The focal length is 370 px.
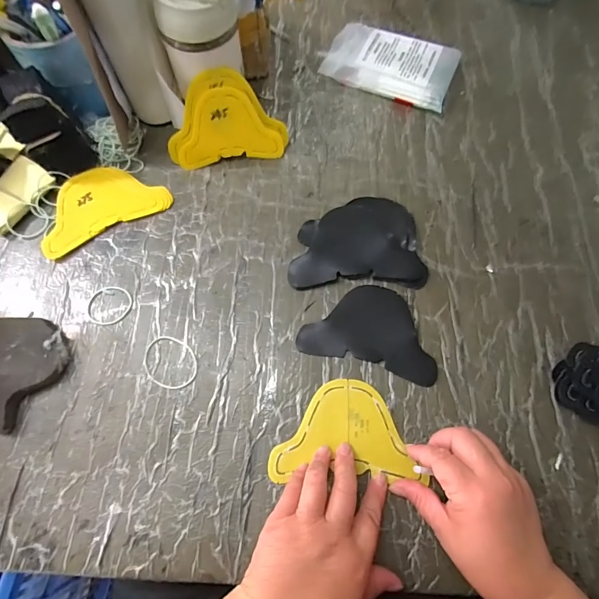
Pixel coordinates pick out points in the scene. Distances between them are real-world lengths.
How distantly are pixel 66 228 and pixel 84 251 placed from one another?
34mm

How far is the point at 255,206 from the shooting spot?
448mm

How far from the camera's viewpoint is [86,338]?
15.21 inches

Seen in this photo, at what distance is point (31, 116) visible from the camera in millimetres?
407

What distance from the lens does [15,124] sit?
0.40 metres

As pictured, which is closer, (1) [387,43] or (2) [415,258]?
(2) [415,258]

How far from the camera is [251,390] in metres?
0.37

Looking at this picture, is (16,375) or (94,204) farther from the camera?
(94,204)

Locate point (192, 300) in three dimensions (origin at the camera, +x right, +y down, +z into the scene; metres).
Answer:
(-0.117, 0.001, 0.404)

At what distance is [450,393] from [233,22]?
43.7cm

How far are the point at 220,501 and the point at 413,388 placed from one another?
20.7 cm

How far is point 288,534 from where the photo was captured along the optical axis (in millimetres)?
270

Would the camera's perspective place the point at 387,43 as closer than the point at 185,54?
No

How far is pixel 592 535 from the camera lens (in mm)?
317

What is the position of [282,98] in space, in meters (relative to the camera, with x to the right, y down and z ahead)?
(-0.023, -0.276, 0.510)

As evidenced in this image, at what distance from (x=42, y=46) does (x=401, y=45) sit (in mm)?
437

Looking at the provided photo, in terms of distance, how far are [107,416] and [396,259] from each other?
336 millimetres

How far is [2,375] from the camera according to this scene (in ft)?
1.17

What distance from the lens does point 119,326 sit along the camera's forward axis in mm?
391

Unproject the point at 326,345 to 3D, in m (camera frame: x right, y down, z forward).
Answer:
(0.028, 0.047, 0.383)

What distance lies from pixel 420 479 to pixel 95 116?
0.56 m

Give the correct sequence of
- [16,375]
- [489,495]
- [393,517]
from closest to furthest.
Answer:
[489,495], [393,517], [16,375]

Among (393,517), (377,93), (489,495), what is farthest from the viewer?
(377,93)
